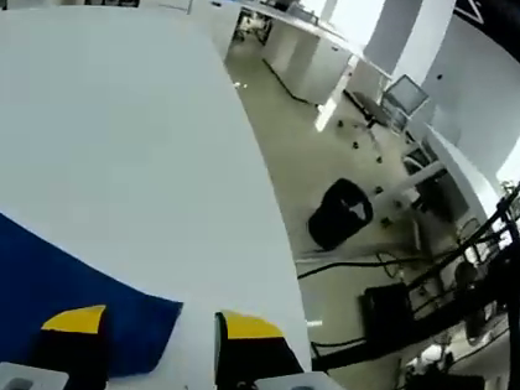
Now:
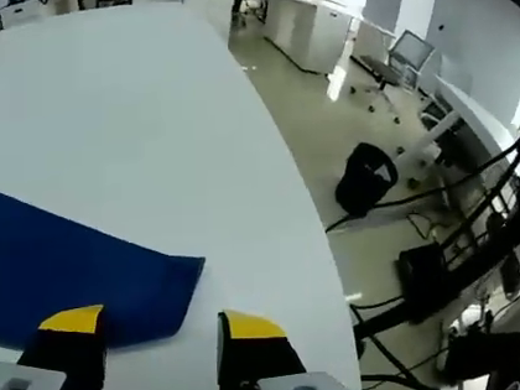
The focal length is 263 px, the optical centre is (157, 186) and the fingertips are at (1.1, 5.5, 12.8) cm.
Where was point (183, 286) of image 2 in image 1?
[161, 323]
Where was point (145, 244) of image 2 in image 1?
[125, 280]
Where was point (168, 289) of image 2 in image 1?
[147, 328]
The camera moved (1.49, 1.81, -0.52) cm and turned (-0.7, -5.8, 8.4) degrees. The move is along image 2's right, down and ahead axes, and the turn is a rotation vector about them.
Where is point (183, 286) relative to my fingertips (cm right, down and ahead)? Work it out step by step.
Same point in image 1: (161, 323)
Lens distortion: too large to triangulate
Estimated depth ~ 13.8 cm
Right of the camera ~ 1.5 cm
Down from the camera ~ 5.6 cm
Offset = (right, down, depth) - fingertips = (1.5, 5.6, 13.8) - (1.1, 5.5, 12.8) = (0.4, 0.1, 1.0) cm
Would closing now pinch that exact spot? maybe
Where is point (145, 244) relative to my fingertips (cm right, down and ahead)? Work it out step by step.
Same point in image 1: (125, 280)
Lens distortion: too large to triangulate
Estimated depth ~ 15.7 cm
Right of the camera = (x - centre x) * depth / focal length = (145 - 157) * 15.7 / 263 = -0.7 cm
Down from the camera = (y - centre y) * depth / focal length = (244 - 186) * 15.7 / 263 = 3.5 cm
Offset = (right, down, depth) - fingertips = (-0.7, 3.5, 15.7) - (1.1, 5.5, 12.8) = (-1.8, -2.0, 2.9) cm
Would closing now pinch that exact spot? no
